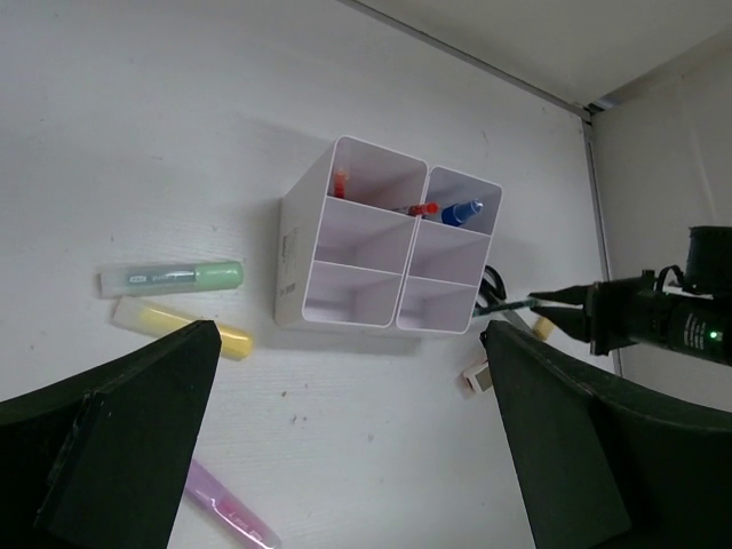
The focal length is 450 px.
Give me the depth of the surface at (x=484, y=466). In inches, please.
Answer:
21.4 inches
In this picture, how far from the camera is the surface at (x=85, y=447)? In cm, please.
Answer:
8.0 centimetres
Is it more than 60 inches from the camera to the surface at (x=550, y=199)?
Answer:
no
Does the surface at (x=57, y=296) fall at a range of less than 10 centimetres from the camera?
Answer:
no
